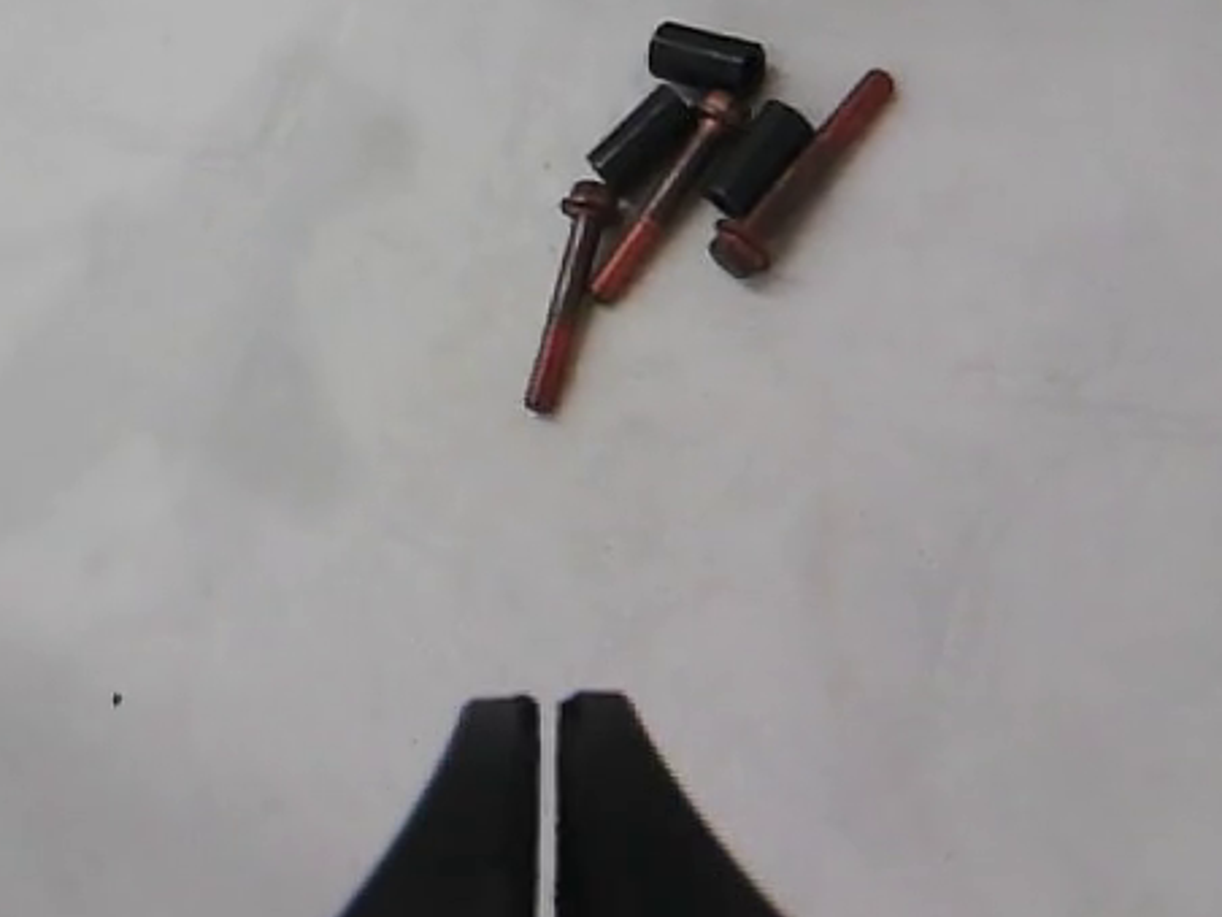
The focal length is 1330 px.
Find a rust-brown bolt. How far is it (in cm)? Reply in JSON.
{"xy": [720, 112], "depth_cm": 40.4}
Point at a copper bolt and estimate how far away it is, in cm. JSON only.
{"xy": [744, 242], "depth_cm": 38.2}
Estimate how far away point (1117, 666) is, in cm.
31.4
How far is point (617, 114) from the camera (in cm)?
42.6
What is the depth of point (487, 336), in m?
0.419
